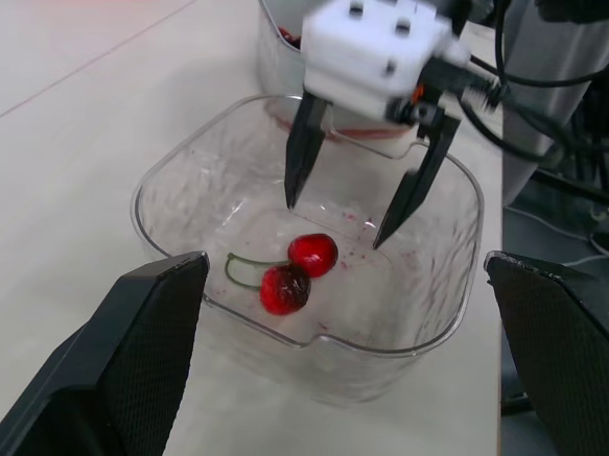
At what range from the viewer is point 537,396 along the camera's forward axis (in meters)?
0.074

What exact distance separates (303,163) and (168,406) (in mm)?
179

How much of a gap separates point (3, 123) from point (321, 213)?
0.265m

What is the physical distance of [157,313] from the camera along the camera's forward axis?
7.1cm

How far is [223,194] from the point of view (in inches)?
11.35

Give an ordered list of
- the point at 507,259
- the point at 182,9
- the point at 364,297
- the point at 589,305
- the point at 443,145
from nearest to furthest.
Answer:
the point at 589,305
the point at 507,259
the point at 443,145
the point at 364,297
the point at 182,9

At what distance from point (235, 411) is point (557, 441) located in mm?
165

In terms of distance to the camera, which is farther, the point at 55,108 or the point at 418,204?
the point at 55,108

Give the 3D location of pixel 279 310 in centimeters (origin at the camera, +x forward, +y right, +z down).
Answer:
(24.0, -1.5, 4.9)

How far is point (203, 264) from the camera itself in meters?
0.100

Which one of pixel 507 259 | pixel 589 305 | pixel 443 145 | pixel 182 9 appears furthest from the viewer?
pixel 182 9

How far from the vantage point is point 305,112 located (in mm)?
208

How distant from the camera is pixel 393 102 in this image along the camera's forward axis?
15.2 centimetres

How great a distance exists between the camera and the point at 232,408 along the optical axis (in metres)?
0.204

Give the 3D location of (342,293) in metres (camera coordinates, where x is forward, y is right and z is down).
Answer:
(0.263, 0.024, 0.043)

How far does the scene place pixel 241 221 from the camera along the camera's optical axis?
29.1cm

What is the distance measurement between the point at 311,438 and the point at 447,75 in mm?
175

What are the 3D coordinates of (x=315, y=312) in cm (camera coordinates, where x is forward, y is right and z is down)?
(25.0, 0.7, 5.2)

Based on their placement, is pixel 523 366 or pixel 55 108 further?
pixel 55 108

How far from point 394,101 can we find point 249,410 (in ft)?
0.525

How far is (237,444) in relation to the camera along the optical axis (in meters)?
0.193

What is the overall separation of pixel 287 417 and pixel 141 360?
0.521ft

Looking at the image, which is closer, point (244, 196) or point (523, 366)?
point (523, 366)
